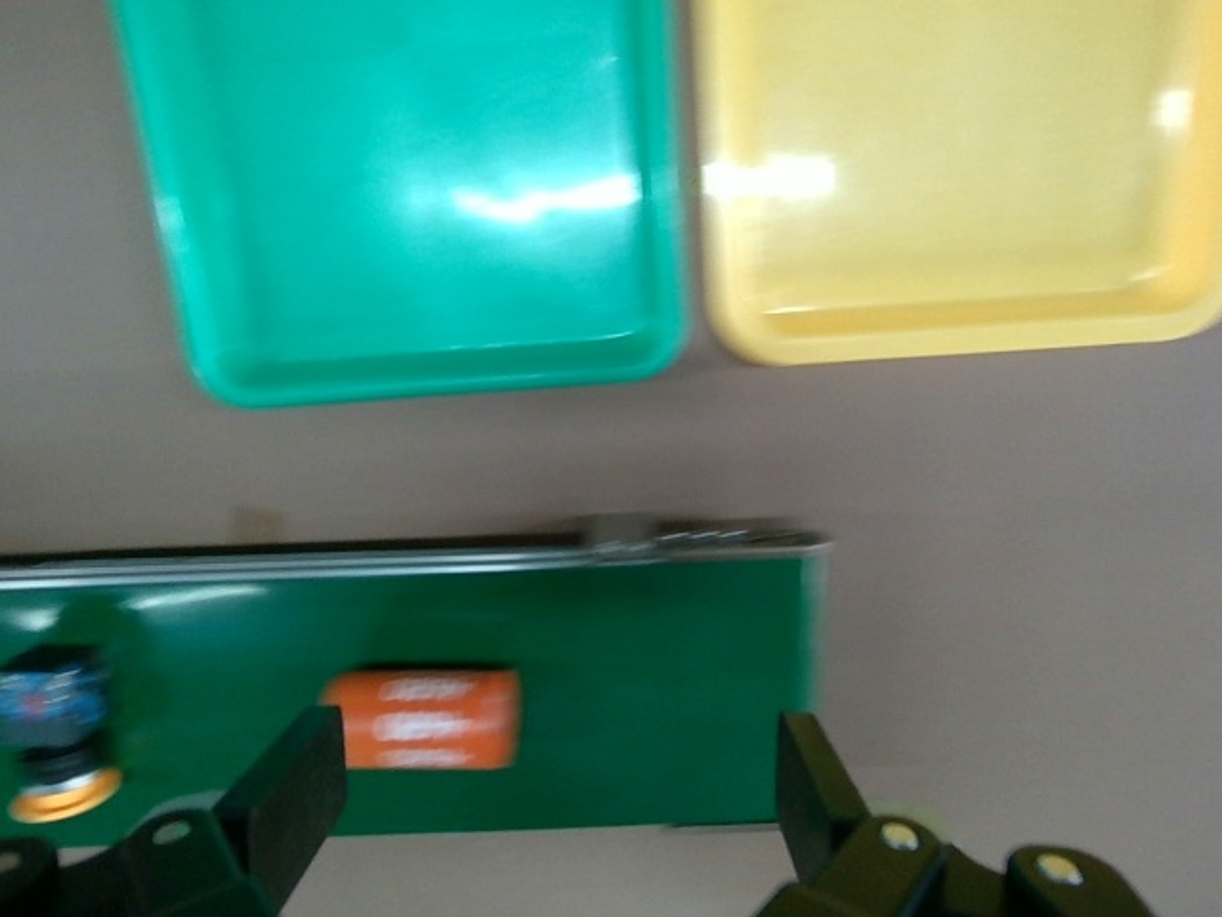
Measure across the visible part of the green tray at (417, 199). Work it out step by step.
Physical size ≈ 25.3 cm
Edges: (156, 205), (676, 179)
Size in the image = √((676 − 156)² + (205 − 179)²) = 521 px
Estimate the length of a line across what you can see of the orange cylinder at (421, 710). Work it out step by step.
Physical size ≈ 4.5 cm
Edges: (421, 671), (421, 768)
Size in the image = 768 − 671 = 97 px
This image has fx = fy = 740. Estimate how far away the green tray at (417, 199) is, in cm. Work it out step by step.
Distance from the camera = focal length × physical size / size in the image = 740 × 25.3 / 521 = 35.9 cm
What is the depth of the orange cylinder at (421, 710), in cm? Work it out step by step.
Distance from the camera = focal length × physical size / size in the image = 740 × 4.5 / 97 = 34.3 cm
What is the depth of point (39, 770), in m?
0.33
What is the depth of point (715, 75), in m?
0.34
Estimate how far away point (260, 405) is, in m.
0.38
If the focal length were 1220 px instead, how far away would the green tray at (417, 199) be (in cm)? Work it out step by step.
Distance from the camera = focal length × physical size / size in the image = 1220 × 25.3 / 521 = 59.2 cm
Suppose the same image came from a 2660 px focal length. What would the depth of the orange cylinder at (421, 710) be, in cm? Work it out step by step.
Distance from the camera = focal length × physical size / size in the image = 2660 × 4.5 / 97 = 123.4 cm
